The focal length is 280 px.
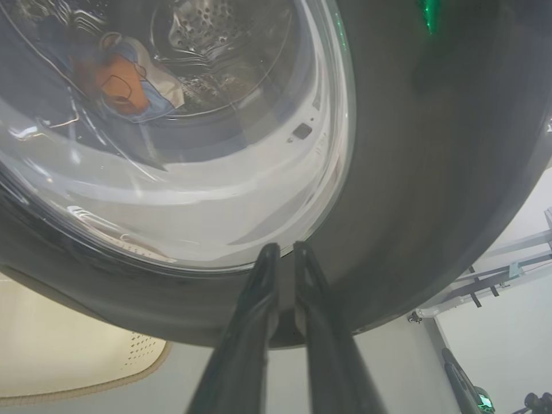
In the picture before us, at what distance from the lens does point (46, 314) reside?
462mm

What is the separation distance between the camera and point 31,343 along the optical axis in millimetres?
433

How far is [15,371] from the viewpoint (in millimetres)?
404

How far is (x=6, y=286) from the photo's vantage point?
1.311 feet

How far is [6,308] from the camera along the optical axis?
1.406 feet

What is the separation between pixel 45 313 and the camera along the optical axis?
46.3 cm

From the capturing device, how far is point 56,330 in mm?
462

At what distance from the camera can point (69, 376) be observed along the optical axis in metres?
0.438

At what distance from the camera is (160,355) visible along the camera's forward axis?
425mm
